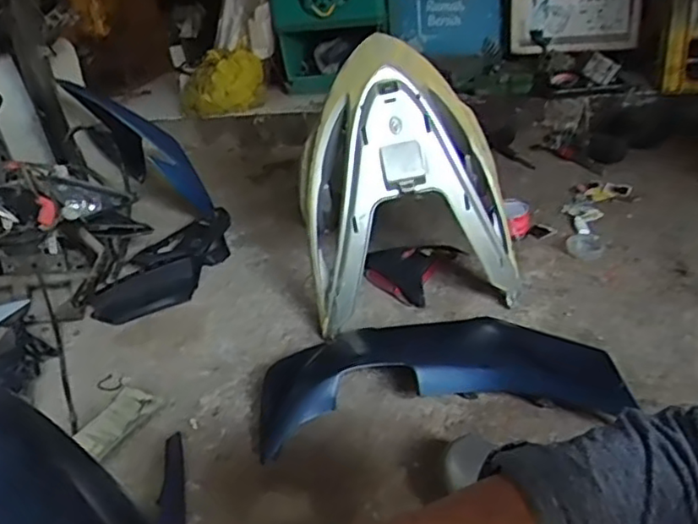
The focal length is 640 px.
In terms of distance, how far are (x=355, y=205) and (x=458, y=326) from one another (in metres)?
0.28

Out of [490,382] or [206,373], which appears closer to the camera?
[490,382]

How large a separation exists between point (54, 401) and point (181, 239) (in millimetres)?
548

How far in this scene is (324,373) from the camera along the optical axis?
1049 mm

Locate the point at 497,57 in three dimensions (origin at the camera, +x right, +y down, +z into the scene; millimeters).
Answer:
(506, -696, 2194)

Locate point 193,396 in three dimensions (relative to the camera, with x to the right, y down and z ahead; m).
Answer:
(-0.273, 0.236, 1.125)

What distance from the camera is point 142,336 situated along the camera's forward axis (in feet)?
4.26

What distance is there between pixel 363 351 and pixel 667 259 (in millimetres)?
714

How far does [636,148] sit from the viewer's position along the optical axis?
1778mm

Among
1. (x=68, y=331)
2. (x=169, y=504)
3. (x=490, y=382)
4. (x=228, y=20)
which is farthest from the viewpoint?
(x=228, y=20)

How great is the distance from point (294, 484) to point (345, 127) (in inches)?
23.42

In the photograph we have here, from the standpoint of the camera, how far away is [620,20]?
2.20 meters

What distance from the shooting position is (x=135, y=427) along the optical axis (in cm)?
105.6

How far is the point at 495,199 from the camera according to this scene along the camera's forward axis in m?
1.22

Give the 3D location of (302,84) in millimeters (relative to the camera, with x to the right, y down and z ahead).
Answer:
(-161, -620, 2244)

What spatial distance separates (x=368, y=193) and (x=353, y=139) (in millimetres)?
98

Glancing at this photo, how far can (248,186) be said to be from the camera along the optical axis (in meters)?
1.85

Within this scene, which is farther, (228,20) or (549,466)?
(228,20)

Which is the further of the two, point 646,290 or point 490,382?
point 646,290

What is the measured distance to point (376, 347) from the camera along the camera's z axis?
1073 millimetres

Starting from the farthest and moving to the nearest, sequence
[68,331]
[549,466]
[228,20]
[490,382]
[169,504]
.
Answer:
[228,20] > [68,331] > [490,382] > [169,504] > [549,466]

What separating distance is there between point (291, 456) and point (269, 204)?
39.65 inches

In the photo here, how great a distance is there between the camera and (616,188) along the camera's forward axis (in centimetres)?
163.1
